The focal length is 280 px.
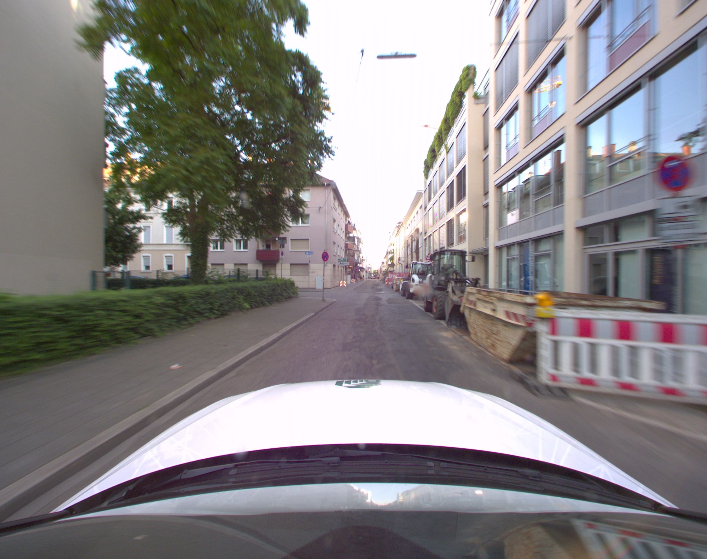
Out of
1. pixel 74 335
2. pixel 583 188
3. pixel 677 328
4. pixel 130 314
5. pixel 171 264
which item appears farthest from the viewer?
pixel 171 264

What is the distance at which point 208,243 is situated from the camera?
12968 mm

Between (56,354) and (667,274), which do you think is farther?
(667,274)

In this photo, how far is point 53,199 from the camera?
882 centimetres

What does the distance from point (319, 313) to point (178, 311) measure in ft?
16.1

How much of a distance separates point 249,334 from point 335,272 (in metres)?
28.5

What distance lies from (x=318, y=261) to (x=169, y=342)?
83.2ft

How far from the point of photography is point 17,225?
24.7 feet

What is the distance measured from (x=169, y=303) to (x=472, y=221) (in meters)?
18.7

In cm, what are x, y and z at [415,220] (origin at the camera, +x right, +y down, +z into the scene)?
(1031, -975, 4591)

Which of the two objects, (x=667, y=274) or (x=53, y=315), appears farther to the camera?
(x=667, y=274)

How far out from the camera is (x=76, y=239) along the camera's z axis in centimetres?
990

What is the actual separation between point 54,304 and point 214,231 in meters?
13.4

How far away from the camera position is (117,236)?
1828 centimetres

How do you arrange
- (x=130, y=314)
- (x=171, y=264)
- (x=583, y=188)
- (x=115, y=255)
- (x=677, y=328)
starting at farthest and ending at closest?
(x=171, y=264), (x=115, y=255), (x=583, y=188), (x=130, y=314), (x=677, y=328)

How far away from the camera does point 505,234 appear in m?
14.5

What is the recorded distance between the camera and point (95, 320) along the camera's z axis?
507 cm

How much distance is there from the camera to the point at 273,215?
1428cm

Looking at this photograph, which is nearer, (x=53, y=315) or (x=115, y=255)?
(x=53, y=315)

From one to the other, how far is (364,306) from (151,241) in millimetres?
31377

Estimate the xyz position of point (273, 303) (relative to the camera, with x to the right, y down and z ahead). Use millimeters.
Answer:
(-3890, 1119, 13609)

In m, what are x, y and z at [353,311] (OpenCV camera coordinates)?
(-0.02, 1.25, 11.01)

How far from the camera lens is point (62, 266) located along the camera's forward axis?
9249mm
